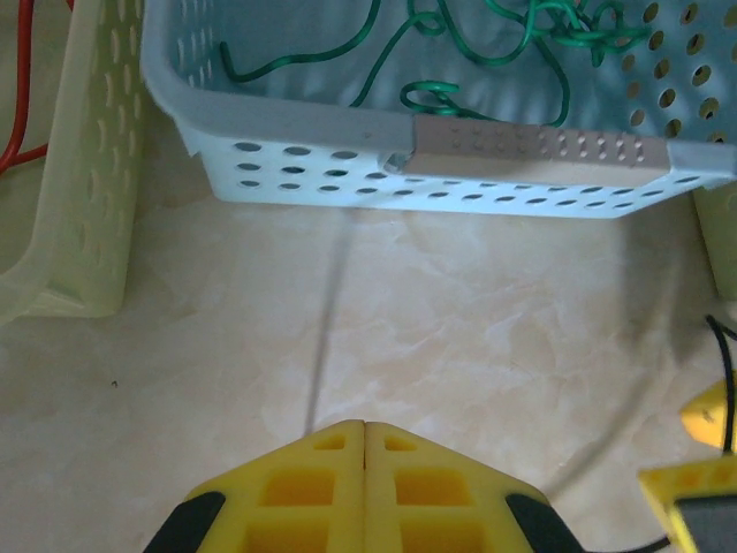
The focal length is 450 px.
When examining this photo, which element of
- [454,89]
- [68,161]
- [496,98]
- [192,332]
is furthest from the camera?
[496,98]

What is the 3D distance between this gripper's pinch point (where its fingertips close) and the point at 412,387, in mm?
94

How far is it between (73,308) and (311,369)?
86 millimetres

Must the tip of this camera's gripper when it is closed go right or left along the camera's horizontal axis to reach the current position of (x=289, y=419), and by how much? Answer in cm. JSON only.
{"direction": "left", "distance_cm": 2.8}

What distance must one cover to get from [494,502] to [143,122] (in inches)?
6.91

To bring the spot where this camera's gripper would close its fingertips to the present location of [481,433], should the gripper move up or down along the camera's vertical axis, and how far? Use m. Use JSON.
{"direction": "down", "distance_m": 0.029}

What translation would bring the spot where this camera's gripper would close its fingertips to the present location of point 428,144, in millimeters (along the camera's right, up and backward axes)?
(16, 68, -19)

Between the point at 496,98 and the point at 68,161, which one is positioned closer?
the point at 68,161

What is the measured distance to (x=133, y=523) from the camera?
154 mm

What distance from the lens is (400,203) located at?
0.605ft

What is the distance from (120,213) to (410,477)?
126 mm

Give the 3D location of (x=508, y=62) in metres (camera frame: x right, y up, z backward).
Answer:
(0.071, 0.104, -0.215)

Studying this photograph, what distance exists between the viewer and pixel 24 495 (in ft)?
0.490

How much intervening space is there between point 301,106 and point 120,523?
149mm

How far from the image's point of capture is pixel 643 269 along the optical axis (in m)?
0.222

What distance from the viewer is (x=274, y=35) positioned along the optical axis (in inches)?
7.90

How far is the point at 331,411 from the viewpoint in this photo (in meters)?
0.176

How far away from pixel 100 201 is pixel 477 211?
14.5 centimetres

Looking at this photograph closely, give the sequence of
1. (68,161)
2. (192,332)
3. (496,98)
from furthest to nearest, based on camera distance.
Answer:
(496,98) > (192,332) > (68,161)

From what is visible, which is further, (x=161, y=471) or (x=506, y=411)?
(x=506, y=411)

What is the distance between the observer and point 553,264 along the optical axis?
0.695 feet

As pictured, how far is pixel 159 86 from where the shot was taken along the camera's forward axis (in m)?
0.096

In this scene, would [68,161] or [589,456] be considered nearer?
[68,161]

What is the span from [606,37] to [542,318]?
0.129m

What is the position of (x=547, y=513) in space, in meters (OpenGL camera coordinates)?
(0.025, -0.031, -0.060)

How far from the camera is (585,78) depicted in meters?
0.235

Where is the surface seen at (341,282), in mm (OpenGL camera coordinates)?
(-8, -1, -188)
